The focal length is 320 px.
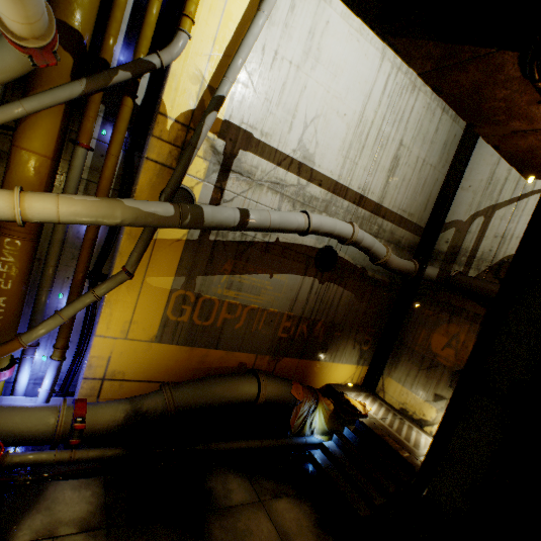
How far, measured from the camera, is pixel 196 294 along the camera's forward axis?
26.4 ft

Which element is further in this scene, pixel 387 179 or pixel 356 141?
pixel 387 179

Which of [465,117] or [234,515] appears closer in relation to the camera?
[465,117]

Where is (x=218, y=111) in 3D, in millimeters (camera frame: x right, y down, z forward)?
(-1080, -3299, 6827)

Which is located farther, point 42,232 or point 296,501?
point 296,501

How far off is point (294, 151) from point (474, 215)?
21.1ft

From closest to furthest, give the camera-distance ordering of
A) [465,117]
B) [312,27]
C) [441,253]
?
[465,117]
[312,27]
[441,253]

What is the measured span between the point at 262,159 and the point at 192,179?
1.83 meters

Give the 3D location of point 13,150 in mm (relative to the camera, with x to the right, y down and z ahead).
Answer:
(-4464, -2084, 5617)

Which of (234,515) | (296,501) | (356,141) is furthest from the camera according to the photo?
(356,141)

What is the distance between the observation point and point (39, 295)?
6.47 m

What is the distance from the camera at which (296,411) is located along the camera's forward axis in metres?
9.03

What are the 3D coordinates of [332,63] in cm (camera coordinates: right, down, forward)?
(154, -519, 830)

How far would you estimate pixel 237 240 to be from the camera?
324 inches

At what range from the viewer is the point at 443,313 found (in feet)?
34.7

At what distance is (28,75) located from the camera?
5.53 metres

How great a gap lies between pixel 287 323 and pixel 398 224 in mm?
5063

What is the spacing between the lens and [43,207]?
5.13 m

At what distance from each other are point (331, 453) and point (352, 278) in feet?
16.9

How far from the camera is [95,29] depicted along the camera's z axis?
6.23 metres

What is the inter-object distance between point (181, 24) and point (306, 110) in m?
3.38

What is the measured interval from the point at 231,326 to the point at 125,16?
23.3 feet

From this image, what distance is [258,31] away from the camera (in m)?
6.74
